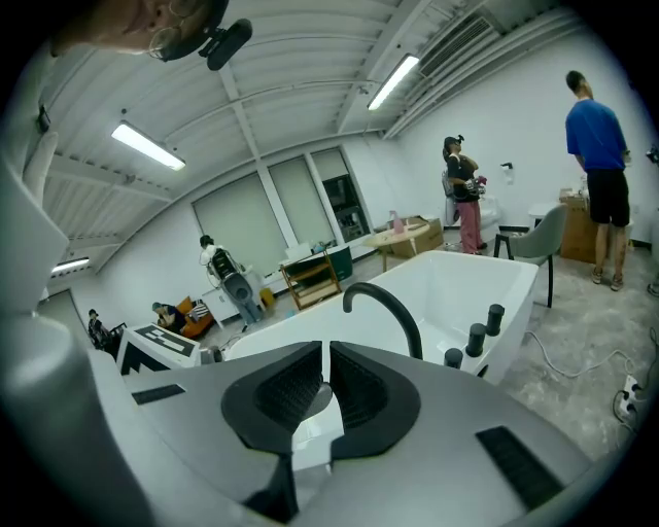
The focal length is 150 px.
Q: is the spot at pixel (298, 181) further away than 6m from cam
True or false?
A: False
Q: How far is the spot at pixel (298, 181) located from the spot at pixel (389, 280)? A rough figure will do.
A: Roughly 2.7m
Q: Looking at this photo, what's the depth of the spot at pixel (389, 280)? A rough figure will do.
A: Roughly 0.9m
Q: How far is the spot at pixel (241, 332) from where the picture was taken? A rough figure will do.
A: Roughly 2.1m
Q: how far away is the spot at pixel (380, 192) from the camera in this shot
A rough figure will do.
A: Roughly 3.1m
